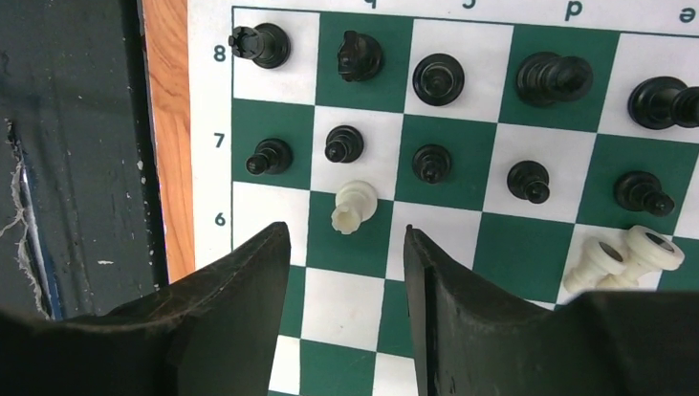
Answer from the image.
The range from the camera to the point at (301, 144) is 0.176 m.
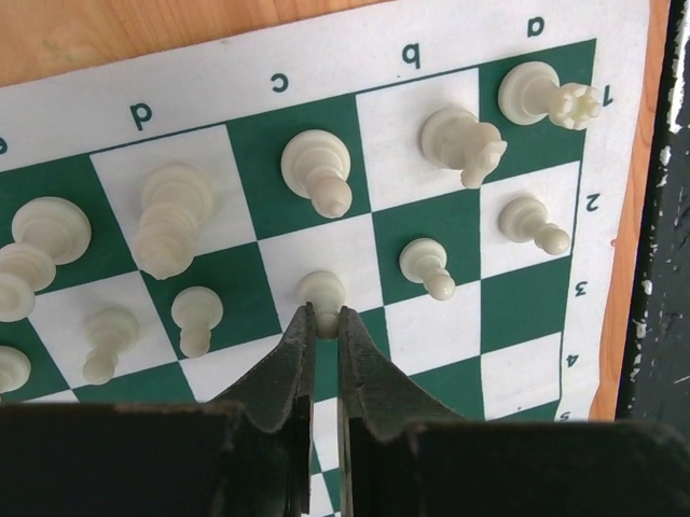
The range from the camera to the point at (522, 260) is 0.172 m.
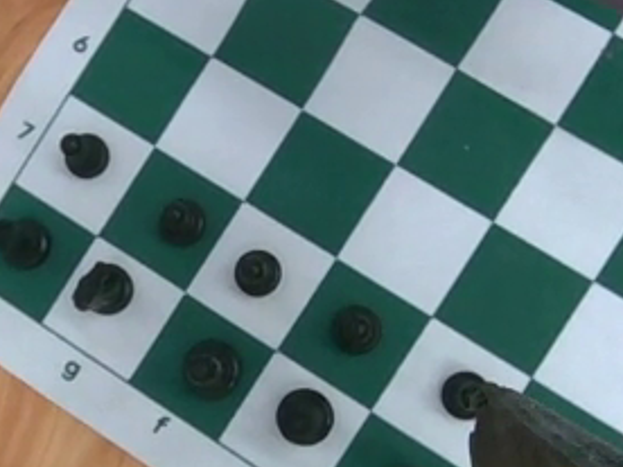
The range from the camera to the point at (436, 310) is 0.327 m.
